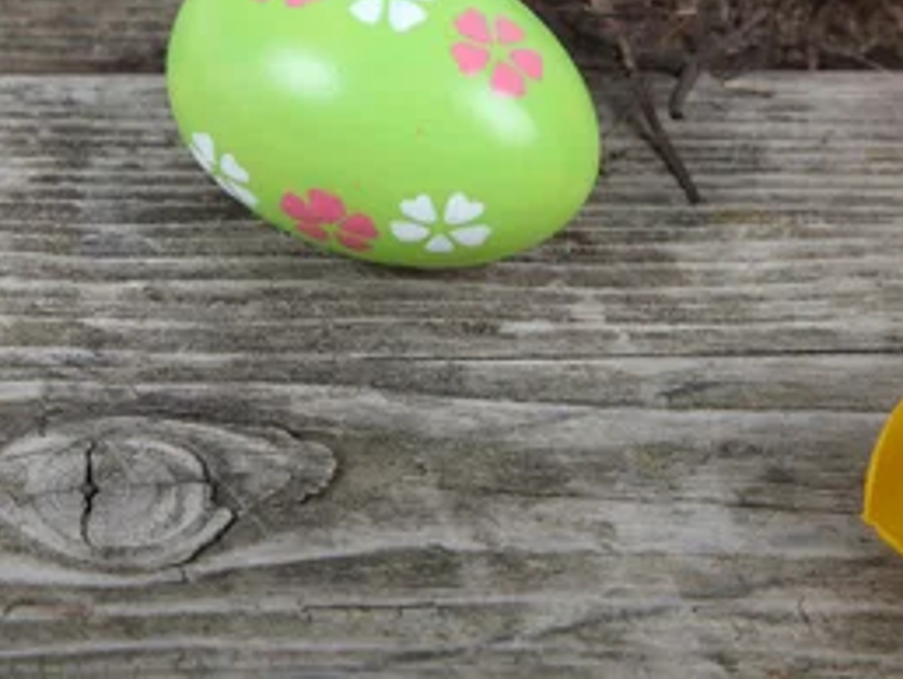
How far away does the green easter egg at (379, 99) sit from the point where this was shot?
38.7 centimetres
